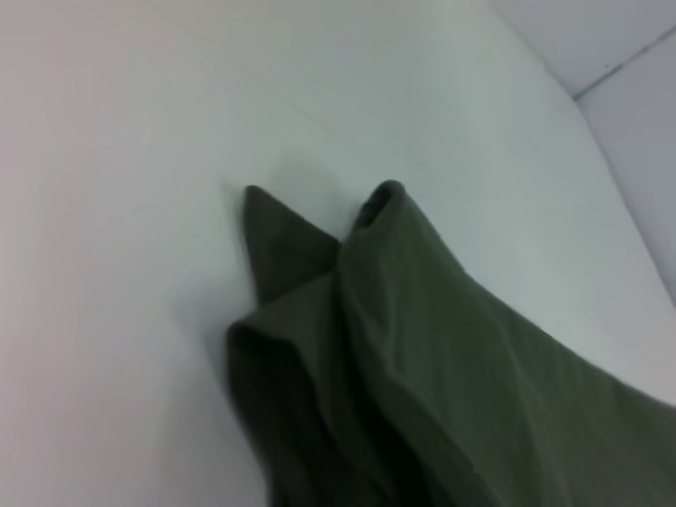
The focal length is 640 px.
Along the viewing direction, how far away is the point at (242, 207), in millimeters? 271 mm
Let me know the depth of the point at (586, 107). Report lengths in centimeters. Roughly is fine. 116 cm
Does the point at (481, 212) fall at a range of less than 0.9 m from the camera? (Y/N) Y
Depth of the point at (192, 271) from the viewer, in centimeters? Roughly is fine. 23 cm
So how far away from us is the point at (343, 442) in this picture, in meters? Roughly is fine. 0.21 m
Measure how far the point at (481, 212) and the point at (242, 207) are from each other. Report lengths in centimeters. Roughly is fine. 27 cm
